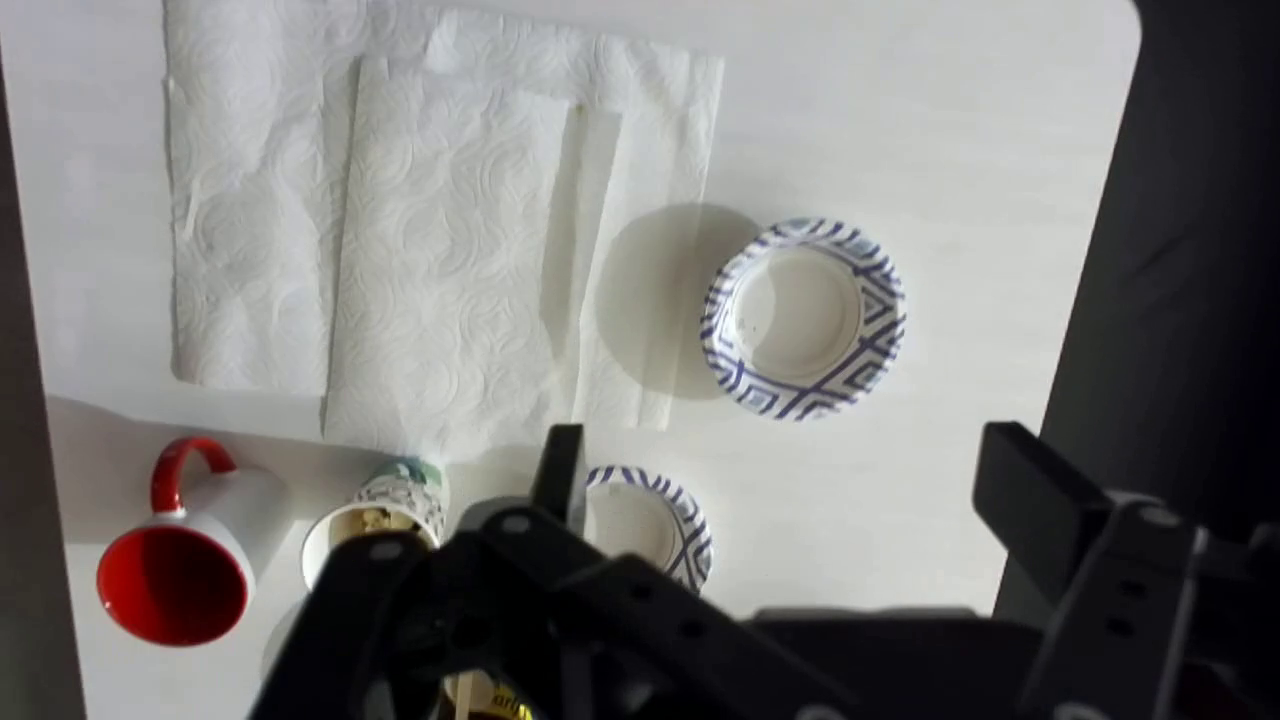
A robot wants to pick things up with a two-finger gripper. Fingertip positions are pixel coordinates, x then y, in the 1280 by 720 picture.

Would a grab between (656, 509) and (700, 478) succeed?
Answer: Yes

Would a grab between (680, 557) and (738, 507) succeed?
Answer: No

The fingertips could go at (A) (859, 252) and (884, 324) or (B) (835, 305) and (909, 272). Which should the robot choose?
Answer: B

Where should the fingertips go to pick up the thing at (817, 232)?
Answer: [[726, 405], [763, 359]]

